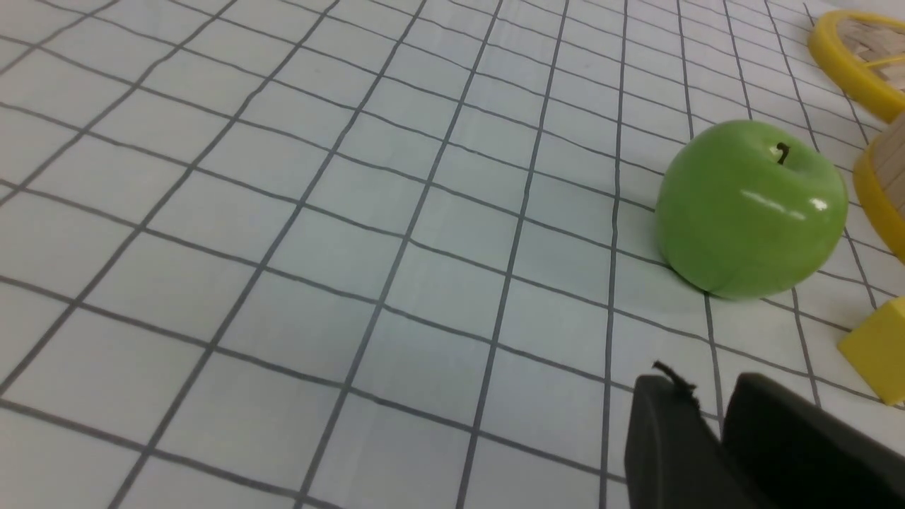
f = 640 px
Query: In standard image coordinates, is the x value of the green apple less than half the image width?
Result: no
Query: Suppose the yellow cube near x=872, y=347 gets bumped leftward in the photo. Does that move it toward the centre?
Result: yes
